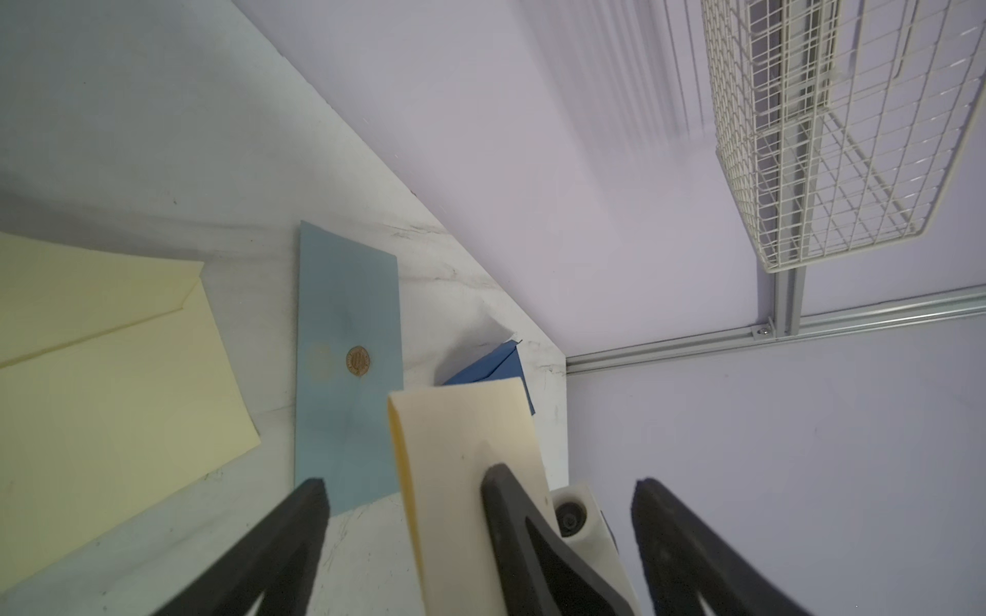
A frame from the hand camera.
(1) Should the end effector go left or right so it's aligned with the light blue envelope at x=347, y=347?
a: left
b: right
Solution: a
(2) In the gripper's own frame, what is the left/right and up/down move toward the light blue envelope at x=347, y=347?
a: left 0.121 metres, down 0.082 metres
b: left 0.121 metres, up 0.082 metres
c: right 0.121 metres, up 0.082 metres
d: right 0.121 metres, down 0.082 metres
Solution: a
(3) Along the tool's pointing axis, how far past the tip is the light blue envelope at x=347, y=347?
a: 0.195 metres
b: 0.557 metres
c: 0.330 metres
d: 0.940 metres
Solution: a
